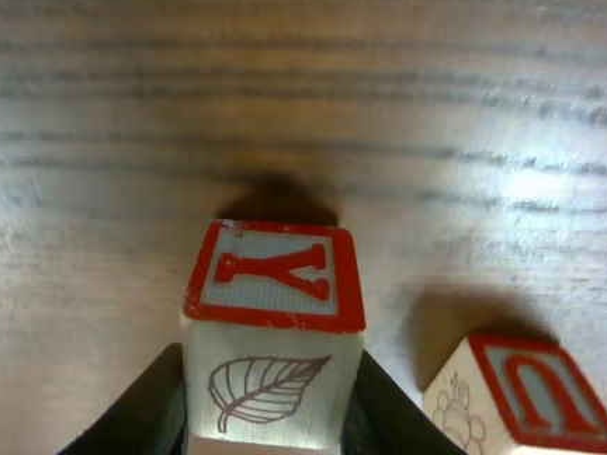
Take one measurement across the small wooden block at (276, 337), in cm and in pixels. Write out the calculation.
True size ≈ 2.8 cm
Endpoints: (186, 337), (361, 337)
Size in the image = 361 − 186 = 175 px
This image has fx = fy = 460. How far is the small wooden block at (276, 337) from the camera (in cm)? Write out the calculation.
Distance = focal length × true size ÷ size in the image = 460 × 2.8 ÷ 175 = 7.4 cm
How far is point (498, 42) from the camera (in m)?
0.077
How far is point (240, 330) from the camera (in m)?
0.072
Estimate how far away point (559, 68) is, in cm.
7.9
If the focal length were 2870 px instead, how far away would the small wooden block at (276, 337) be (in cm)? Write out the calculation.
Distance = focal length × true size ÷ size in the image = 2870 × 2.8 ÷ 175 = 45.9 cm
